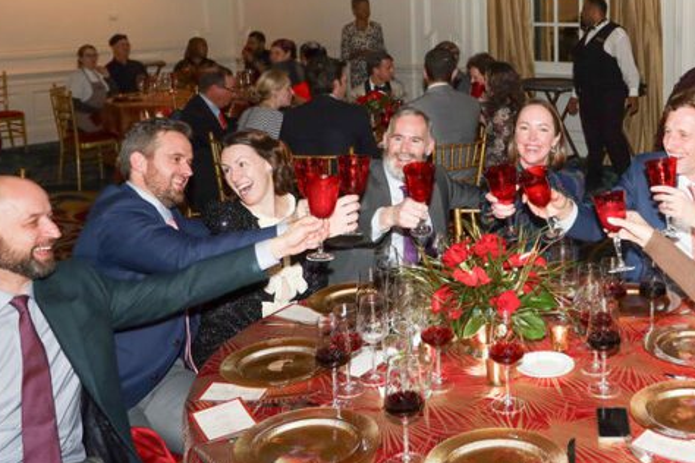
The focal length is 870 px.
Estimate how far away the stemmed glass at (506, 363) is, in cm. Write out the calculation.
Edge pixels: (509, 316), (499, 411)
Physical size ~ 22.6 cm
Apparent size = sqrt((509 - 499)**2 + (411 - 316)**2) = 96 px
Depth = focal length * physical size / apparent size = 870 * 22.6 / 96 = 204.8 cm
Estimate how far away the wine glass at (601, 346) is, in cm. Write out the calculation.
Edge pixels: (605, 292), (604, 399)
Physical size ~ 26.3 cm
Apparent size = sqrt((605 - 604)**2 + (399 - 292)**2) = 107 px
Depth = focal length * physical size / apparent size = 870 * 26.3 / 107 = 213.8 cm
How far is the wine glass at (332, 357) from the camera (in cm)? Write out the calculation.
Edge pixels: (342, 320), (332, 406)
Physical size ~ 20.8 cm
Apparent size = sqrt((342 - 332)**2 + (406 - 320)**2) = 87 px
Depth = focal length * physical size / apparent size = 870 * 20.8 / 87 = 208.0 cm
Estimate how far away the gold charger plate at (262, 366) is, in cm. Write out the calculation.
Edge pixels: (218, 371), (316, 357)
Physical size ~ 26.2 cm
Apparent size = sqrt((316 - 218)**2 + (371 - 357)**2) = 99 px
Depth = focal length * physical size / apparent size = 870 * 26.2 / 99 = 230.2 cm
